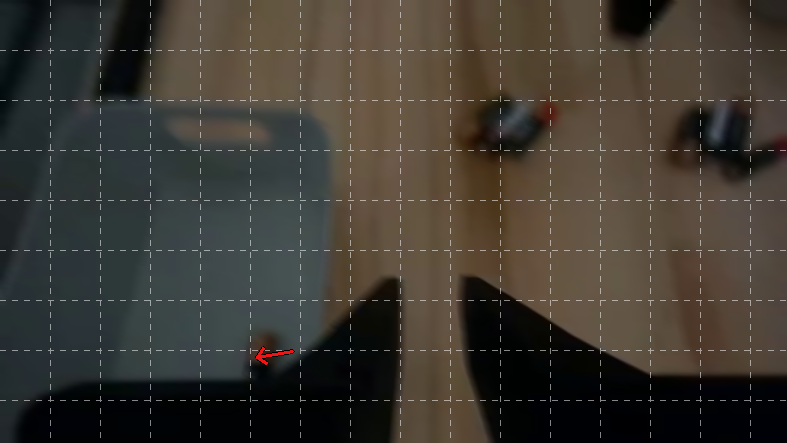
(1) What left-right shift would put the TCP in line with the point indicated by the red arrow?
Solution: Left by 92 mm.
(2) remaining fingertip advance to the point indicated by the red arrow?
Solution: Approx. 96 mm.
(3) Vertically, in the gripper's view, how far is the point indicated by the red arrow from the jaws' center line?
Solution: Down by 98 mm.
